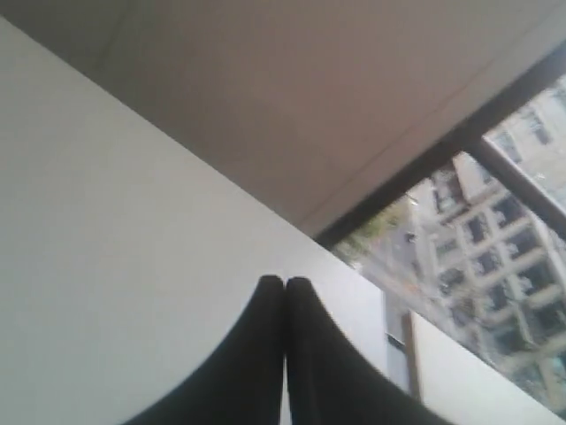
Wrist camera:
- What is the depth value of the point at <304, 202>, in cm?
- That's 103.3 cm.
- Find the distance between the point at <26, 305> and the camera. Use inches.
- About 13.3 in.
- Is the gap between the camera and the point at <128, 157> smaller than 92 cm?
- Yes
